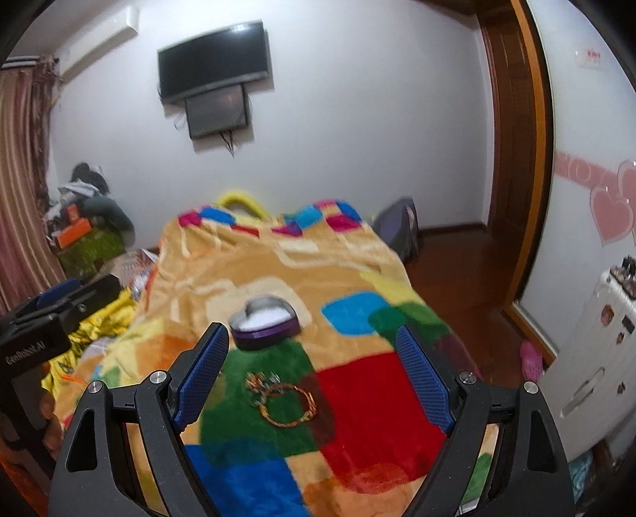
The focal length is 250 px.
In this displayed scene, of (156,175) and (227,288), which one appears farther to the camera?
(156,175)

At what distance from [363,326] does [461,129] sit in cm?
193.7

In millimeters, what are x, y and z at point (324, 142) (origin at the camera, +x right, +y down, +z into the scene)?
(95, -783, 1470)

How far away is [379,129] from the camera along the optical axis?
1.442 metres

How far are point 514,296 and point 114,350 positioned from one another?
150.8cm

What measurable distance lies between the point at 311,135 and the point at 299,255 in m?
1.190

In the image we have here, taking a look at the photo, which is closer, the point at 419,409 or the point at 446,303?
the point at 419,409

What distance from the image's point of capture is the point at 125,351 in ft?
0.962

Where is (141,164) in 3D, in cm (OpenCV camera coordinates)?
(-121.9, -71.4, 136.9)

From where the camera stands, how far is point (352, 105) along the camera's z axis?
4.446 feet

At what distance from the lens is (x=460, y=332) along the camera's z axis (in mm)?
999

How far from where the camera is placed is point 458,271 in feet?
4.668

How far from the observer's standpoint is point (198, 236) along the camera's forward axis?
76.0 cm

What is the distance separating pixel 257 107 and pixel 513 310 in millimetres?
1877

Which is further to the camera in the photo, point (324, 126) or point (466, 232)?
point (466, 232)

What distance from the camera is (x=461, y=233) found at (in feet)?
6.138

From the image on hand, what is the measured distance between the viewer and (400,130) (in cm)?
145.0

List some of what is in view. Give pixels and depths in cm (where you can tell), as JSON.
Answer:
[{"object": "tin", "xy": [264, 320]}, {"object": "blanket", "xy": [358, 398], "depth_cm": 23.9}, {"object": "bangle", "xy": [292, 406]}]
